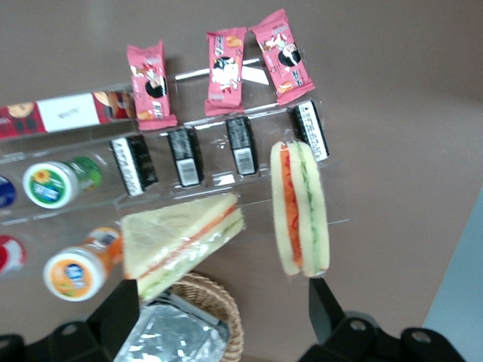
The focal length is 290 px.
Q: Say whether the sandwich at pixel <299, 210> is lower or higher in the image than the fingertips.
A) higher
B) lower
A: A
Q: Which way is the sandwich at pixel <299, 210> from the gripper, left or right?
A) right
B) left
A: A
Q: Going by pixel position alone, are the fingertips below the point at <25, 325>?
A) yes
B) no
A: B
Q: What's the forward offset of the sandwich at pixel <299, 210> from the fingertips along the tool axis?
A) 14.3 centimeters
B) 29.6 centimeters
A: A
